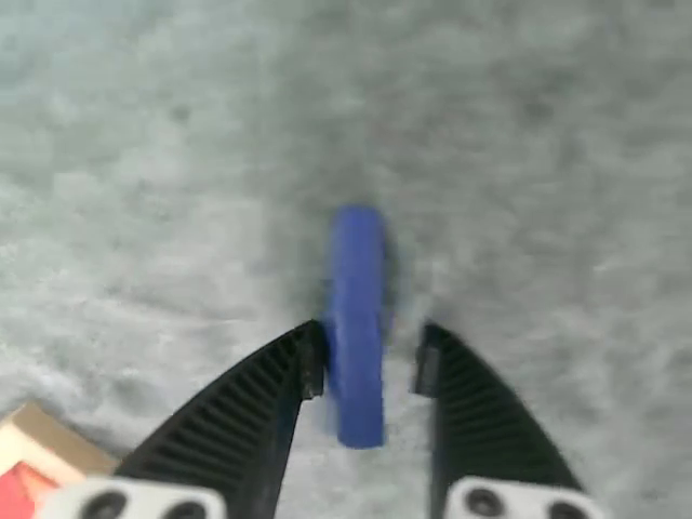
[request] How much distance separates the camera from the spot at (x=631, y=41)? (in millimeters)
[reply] 86mm
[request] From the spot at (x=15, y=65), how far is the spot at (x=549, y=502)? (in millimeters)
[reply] 118mm
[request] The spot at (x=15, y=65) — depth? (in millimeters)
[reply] 91mm
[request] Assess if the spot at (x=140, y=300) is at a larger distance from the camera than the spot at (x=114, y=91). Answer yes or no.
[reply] yes
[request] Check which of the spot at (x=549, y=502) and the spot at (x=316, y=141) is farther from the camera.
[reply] the spot at (x=316, y=141)
